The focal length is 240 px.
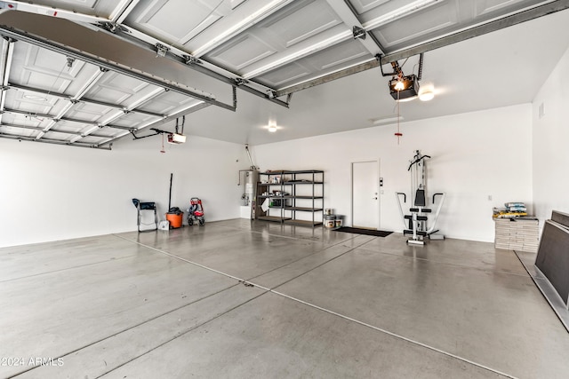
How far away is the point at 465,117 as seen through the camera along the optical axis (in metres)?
5.80

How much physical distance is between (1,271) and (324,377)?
5.07 m

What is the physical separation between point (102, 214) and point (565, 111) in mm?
9603

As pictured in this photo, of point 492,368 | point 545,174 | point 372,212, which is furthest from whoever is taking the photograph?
point 372,212

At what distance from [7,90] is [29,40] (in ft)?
5.23

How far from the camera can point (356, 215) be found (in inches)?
299

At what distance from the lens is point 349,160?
7688mm

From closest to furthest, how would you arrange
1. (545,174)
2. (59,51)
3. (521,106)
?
(59,51) < (545,174) < (521,106)

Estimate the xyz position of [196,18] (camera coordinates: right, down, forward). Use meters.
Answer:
(-0.71, -1.38, 1.93)

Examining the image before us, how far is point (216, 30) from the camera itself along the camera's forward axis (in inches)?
81.9

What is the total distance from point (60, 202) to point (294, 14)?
7063 millimetres

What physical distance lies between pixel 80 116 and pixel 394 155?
279 inches

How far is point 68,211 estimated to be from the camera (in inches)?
237

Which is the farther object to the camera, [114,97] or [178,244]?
[178,244]

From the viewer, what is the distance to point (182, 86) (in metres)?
2.91

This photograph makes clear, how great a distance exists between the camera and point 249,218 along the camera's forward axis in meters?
9.70

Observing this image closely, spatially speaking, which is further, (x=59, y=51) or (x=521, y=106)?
(x=521, y=106)

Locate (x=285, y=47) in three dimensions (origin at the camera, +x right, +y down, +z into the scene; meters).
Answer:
(0.01, -1.39, 2.35)

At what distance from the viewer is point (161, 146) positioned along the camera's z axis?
7680 mm

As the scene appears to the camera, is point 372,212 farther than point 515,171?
Yes

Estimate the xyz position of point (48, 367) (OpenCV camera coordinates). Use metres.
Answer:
(-1.69, 1.28, 1.71)

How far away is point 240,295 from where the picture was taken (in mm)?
2865

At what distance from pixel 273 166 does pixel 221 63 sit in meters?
7.14
